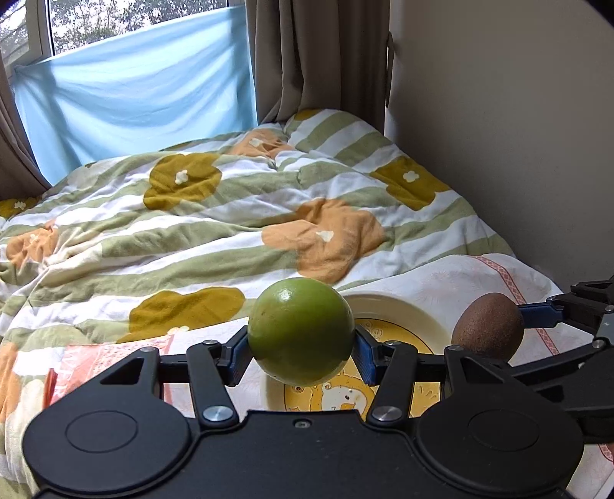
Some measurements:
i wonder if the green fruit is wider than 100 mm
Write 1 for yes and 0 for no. 0
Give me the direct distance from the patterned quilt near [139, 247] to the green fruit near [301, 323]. 661 mm
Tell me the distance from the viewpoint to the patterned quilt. 629 mm
